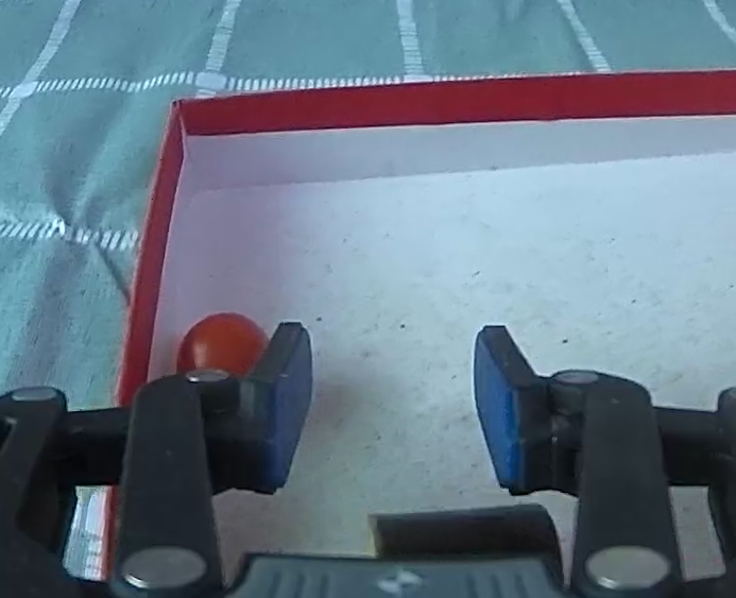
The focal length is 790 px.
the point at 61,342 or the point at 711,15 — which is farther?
the point at 711,15

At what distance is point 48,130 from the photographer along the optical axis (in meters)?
0.299

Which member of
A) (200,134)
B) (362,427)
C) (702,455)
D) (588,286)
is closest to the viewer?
(702,455)

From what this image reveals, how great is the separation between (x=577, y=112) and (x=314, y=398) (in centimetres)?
14.3

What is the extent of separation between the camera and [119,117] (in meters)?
0.307

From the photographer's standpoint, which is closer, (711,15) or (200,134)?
(200,134)

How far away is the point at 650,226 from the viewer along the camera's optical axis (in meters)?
0.255

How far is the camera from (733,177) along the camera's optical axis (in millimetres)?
274

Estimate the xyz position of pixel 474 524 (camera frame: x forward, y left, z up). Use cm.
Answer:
(14.4, -1.9, -4.3)

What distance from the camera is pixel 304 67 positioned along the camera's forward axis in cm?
34.0

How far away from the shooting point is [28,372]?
0.683 feet

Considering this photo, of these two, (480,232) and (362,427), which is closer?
(362,427)

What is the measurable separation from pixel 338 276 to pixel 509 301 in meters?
0.051

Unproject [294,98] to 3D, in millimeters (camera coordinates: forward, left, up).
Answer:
(258, 25, 67)

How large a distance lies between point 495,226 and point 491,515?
128 millimetres

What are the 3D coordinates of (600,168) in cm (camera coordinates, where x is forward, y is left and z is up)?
(27.7, -8.5, 4.6)

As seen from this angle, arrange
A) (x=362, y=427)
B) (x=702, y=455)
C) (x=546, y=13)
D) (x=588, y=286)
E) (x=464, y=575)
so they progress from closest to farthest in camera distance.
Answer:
(x=464, y=575)
(x=702, y=455)
(x=362, y=427)
(x=588, y=286)
(x=546, y=13)

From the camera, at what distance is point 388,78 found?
336 millimetres

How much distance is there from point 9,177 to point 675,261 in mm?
238

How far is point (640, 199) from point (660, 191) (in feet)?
0.034

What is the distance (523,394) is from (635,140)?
0.651 ft

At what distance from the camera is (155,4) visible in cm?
38.7

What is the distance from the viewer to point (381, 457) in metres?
0.192
